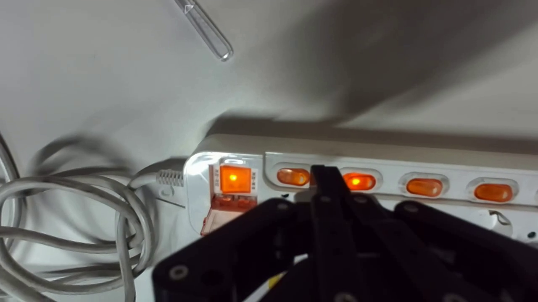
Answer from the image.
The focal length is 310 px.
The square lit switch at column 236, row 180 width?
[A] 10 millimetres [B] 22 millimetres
B
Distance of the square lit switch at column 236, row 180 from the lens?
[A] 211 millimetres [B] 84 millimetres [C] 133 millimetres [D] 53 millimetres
A
